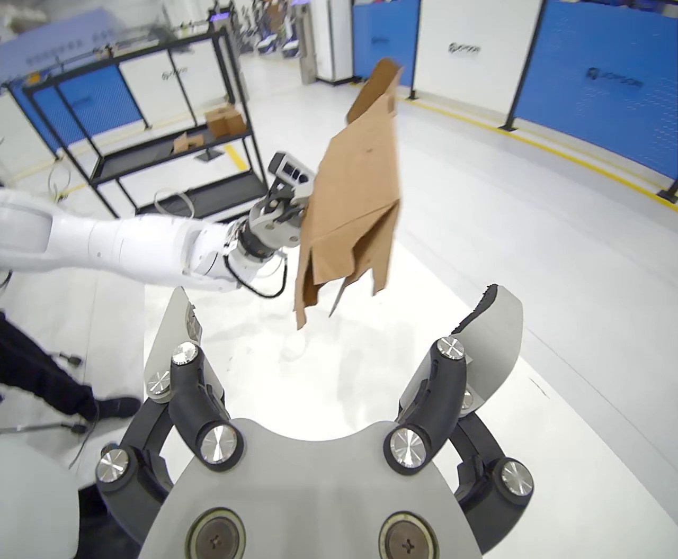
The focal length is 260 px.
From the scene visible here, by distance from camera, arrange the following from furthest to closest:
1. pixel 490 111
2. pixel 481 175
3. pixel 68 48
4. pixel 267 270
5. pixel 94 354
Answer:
pixel 68 48 > pixel 490 111 > pixel 481 175 > pixel 94 354 > pixel 267 270

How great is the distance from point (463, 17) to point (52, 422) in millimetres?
3996

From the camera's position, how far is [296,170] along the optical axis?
1.233 feet

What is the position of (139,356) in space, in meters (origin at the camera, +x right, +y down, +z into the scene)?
(-0.851, 0.392, 1.154)

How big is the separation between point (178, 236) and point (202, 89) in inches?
165.00

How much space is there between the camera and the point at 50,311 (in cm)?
140.2

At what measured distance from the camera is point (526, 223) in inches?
57.15

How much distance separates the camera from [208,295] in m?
0.567

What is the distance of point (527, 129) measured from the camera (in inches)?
84.92

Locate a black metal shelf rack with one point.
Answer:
(158, 122)

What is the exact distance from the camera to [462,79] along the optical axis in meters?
2.430

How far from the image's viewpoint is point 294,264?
1.964 ft

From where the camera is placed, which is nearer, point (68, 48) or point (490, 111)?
point (490, 111)

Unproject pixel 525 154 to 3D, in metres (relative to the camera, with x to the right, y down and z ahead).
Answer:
(1.647, -0.951, 1.950)

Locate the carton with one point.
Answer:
(351, 197)

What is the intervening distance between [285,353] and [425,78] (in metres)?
3.516

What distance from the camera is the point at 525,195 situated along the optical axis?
1.623m

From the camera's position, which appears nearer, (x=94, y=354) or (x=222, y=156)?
(x=94, y=354)

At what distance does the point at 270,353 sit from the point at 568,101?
2.862 metres
